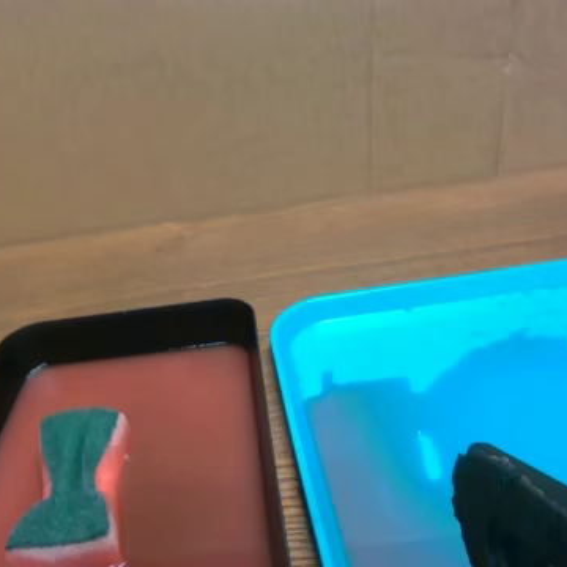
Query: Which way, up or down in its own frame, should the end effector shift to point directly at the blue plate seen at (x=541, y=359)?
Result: Down.
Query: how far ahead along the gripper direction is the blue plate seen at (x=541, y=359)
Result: 20.2 centimetres.
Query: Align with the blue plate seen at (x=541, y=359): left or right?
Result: Right.
